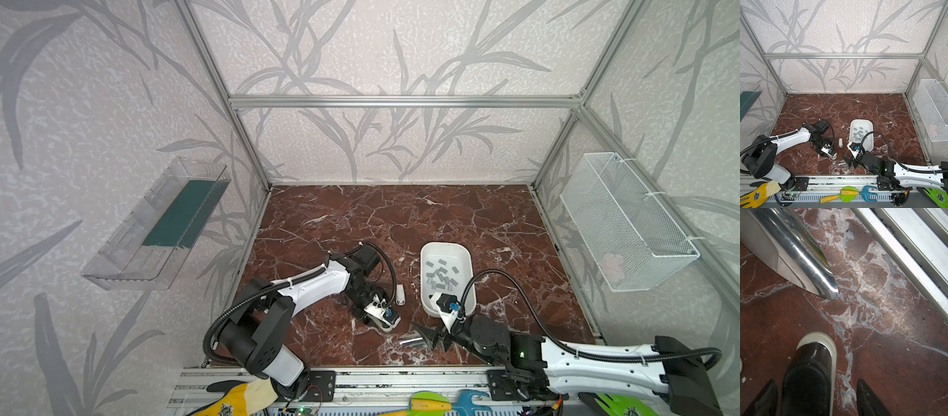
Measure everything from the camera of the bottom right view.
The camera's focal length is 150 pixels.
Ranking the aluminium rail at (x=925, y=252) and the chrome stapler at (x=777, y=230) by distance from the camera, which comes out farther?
the aluminium rail
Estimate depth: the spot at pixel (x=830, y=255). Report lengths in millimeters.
143 mm
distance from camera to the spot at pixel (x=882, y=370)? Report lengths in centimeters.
14.3 cm
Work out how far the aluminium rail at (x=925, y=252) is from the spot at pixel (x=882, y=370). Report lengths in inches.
4.3 in
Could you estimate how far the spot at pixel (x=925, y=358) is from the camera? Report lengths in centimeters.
14.7 cm
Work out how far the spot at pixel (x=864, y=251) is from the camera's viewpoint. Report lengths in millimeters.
146 mm
